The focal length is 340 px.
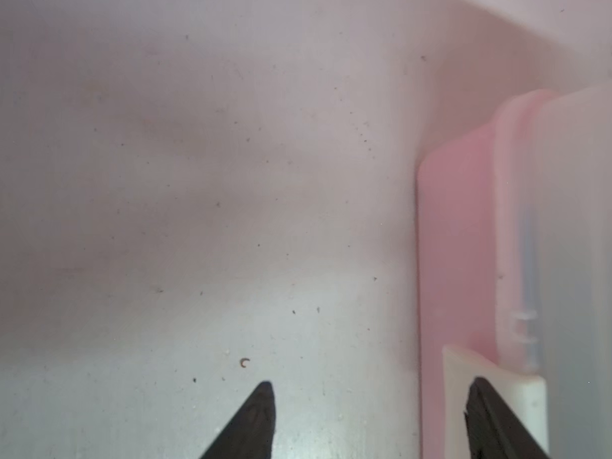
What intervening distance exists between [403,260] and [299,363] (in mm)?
78

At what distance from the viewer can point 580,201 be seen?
0.096 meters

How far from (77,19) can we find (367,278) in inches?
6.59

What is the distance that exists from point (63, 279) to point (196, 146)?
0.068 m

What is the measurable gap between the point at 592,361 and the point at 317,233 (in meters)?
0.125

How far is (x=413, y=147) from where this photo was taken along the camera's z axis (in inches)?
7.91

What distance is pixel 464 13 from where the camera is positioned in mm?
221

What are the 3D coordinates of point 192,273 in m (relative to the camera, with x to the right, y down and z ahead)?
(-0.047, 0.017, 0.161)

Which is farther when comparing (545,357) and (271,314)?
(271,314)

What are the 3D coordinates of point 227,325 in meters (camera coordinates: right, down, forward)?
(-0.033, 0.040, 0.164)

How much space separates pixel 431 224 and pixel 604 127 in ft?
0.333

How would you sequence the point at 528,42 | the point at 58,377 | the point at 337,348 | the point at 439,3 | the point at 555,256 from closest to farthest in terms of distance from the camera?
the point at 555,256, the point at 58,377, the point at 337,348, the point at 439,3, the point at 528,42

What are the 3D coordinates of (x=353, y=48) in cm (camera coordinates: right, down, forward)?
(2.8, -9.9, 19.0)

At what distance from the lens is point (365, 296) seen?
7.33 inches

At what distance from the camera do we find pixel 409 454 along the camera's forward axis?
0.624 ft

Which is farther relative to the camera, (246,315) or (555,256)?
(246,315)

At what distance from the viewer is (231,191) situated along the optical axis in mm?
167

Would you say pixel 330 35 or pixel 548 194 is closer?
pixel 548 194

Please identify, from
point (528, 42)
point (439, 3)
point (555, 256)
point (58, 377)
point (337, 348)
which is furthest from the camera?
point (528, 42)

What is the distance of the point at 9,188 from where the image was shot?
143 mm

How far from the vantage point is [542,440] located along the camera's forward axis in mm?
108

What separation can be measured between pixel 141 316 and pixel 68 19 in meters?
0.115

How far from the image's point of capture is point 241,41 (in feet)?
0.560
